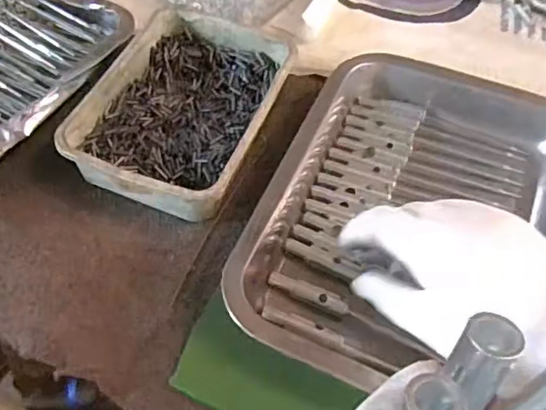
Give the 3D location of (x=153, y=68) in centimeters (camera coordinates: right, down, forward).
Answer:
(-10.0, -11.4, 45.0)

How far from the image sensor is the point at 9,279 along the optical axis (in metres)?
0.34

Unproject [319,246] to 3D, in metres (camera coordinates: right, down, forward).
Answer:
(0.030, 0.027, 0.368)

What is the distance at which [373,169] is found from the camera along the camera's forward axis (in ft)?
1.34

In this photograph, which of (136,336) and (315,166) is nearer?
(136,336)

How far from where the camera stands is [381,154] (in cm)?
41.4

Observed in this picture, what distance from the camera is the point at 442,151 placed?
42.9cm

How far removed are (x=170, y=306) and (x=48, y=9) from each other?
29.2cm

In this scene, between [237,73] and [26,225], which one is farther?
[237,73]

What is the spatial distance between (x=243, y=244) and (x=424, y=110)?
0.20m

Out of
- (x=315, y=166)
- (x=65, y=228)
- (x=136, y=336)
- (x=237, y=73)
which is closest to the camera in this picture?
(x=136, y=336)

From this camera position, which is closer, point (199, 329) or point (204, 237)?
point (199, 329)

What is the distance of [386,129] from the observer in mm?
428

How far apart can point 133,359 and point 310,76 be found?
0.895ft

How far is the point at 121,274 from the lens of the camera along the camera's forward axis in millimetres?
353

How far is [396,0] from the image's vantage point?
0.54m

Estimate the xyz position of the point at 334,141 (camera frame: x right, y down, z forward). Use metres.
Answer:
(0.045, -0.048, 0.423)

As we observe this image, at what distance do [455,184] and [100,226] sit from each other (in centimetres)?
25.3

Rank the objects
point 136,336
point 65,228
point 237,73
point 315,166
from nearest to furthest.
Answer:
point 136,336, point 65,228, point 315,166, point 237,73

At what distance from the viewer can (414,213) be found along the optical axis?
11.93 inches

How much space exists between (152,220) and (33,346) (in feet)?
0.38

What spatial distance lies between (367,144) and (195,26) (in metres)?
0.17

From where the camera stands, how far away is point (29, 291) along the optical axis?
0.33 metres
